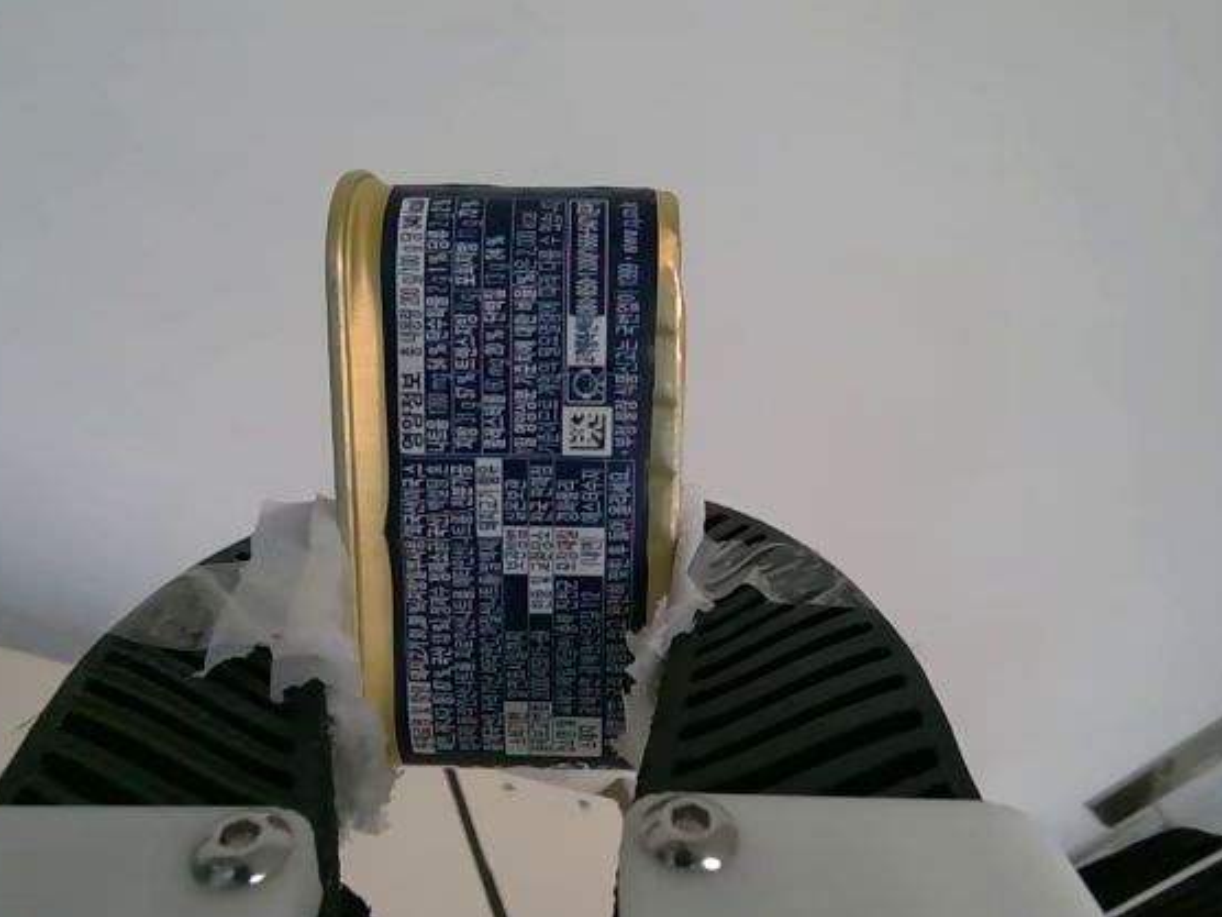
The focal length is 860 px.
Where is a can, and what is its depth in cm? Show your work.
Position in the image: (521, 432)
Opposite edges: (504, 187), (529, 763)
Span in pixels = sqrt((529 - 504)**2 + (763 - 187)**2) = 577 px
True span ~ 7.7 cm
Depth = focal length * true span / span in pixels = 860 * 7.7 / 577 = 11.5 cm
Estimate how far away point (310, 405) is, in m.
0.557
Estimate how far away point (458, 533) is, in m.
0.113
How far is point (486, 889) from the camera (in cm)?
73.9
